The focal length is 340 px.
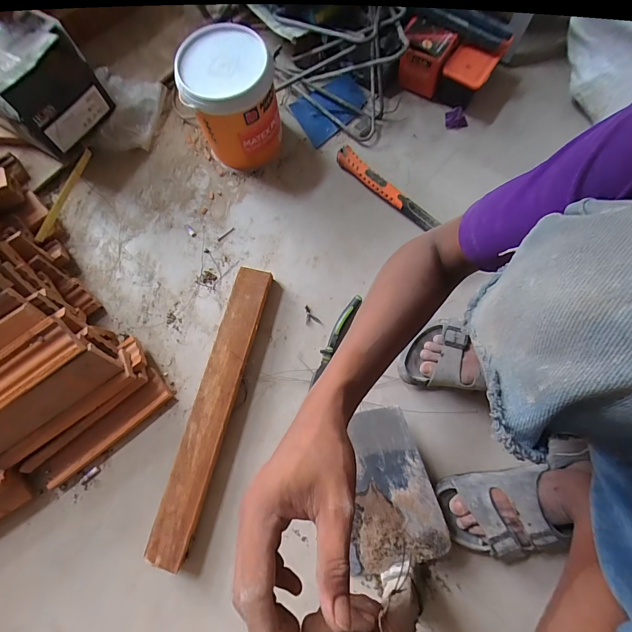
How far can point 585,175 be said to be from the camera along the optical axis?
231 mm

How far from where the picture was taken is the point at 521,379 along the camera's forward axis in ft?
0.527

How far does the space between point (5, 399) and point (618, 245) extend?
651 mm

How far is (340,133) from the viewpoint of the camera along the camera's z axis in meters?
0.672

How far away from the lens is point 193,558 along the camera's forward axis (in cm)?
51.7

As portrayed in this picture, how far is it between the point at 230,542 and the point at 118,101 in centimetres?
83.2

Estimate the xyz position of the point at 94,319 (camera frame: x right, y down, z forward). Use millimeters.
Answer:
(-400, 6, 617)

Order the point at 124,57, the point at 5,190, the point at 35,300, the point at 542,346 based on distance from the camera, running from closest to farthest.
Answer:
the point at 542,346 < the point at 35,300 < the point at 5,190 < the point at 124,57

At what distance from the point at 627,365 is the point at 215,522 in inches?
22.82

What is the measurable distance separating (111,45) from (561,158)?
34.19 inches

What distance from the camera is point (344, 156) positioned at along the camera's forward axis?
2.078ft

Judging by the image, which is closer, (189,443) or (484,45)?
(189,443)

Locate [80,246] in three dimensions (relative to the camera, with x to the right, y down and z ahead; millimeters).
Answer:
(-454, -135, 658)

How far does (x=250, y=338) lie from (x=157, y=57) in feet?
2.175

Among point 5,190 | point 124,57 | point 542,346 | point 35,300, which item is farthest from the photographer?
point 124,57

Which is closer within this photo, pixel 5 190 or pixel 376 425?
pixel 376 425

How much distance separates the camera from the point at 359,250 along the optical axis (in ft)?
2.098

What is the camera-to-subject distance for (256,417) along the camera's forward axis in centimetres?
57.9

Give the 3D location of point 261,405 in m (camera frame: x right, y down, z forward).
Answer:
(-0.094, 0.153, 0.582)

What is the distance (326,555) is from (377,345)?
0.544 ft

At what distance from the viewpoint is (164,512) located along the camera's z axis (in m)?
0.511

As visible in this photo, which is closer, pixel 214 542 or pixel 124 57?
pixel 214 542

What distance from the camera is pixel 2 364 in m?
0.458
